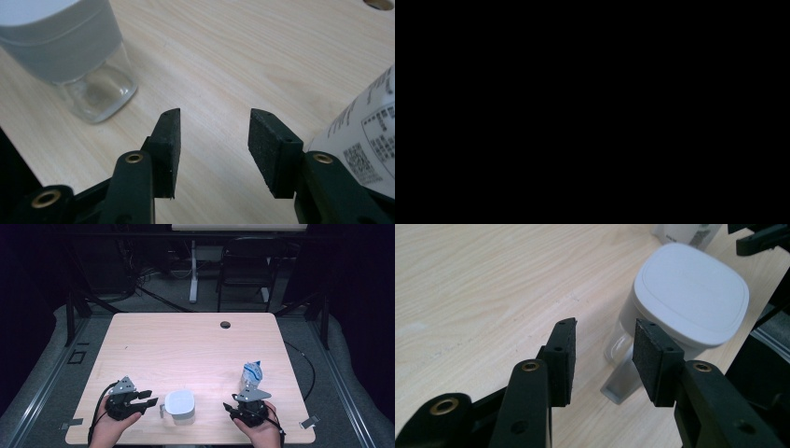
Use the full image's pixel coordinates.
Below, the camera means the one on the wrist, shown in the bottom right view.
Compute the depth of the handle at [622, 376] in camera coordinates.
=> around 5.9 inches
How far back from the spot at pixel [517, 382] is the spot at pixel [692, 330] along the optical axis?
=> around 2.1 inches
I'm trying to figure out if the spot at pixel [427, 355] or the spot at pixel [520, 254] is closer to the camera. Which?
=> the spot at pixel [427, 355]
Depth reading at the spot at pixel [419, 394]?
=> around 7.1 inches
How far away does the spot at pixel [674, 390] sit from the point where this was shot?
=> around 3.2 inches
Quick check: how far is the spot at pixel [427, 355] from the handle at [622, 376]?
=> around 7.6 inches
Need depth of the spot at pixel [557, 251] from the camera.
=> around 12.0 inches
